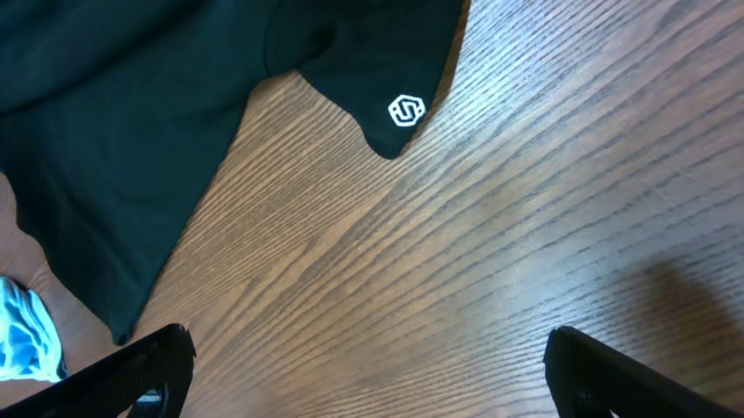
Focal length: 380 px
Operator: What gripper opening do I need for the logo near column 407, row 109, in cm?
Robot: 1.7 centimetres.
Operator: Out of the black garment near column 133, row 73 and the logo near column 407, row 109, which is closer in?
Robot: The logo.
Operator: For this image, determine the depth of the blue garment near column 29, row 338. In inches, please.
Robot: 19.5 inches.
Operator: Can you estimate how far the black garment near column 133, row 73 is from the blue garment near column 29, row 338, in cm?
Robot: 43.1 centimetres.
